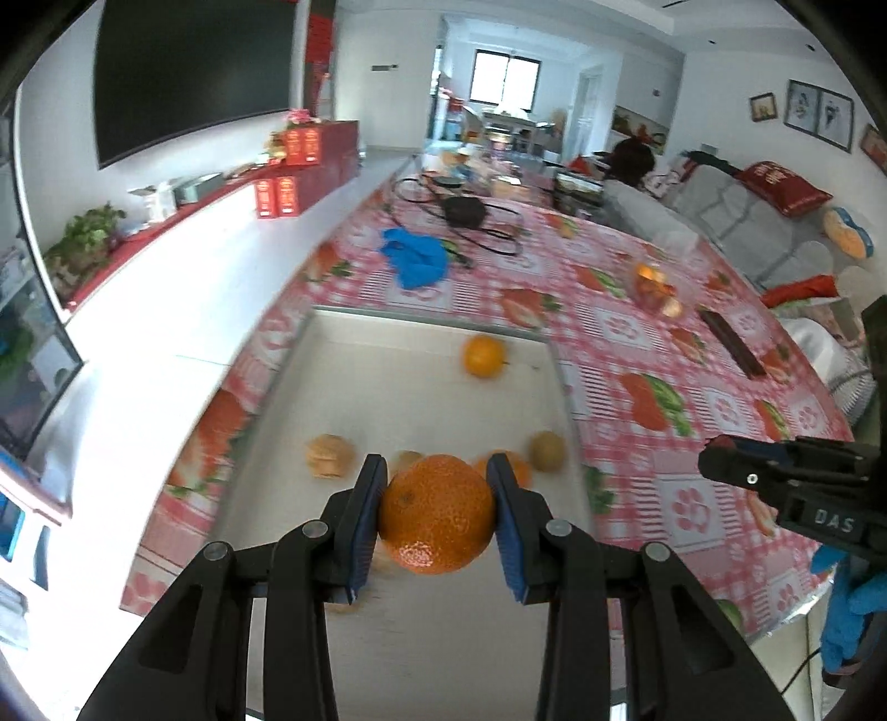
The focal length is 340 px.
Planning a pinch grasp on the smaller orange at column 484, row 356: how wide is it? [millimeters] 38 millimeters
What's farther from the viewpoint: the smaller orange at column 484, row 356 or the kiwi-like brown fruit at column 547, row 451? the smaller orange
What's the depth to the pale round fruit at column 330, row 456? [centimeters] 19.1 centimeters
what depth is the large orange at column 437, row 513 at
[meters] 0.089 meters
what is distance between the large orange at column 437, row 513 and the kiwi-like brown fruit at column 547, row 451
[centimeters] 14.8 centimeters
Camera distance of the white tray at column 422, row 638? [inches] 5.6 inches
